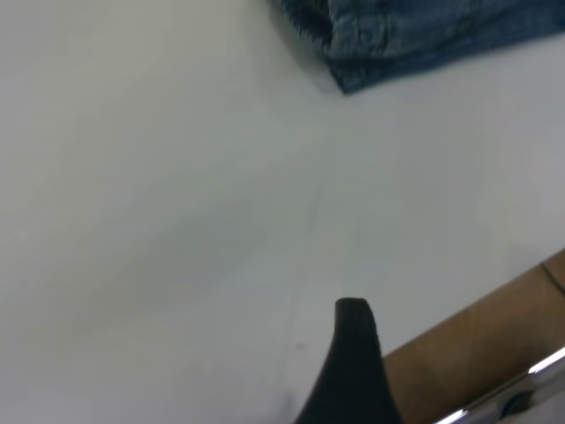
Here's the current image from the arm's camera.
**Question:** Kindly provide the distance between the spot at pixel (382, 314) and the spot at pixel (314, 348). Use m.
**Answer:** They're about 0.056 metres apart.

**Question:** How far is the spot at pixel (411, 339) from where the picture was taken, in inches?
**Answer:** Close to 15.4 inches.

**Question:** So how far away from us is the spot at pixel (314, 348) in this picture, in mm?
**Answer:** Looks like 388 millimetres.

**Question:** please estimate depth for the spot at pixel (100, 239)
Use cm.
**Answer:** That's 41.2 centimetres.

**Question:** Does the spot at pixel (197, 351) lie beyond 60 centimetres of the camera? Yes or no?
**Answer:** No

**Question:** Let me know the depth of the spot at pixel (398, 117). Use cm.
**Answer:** It's 44.4 centimetres away.

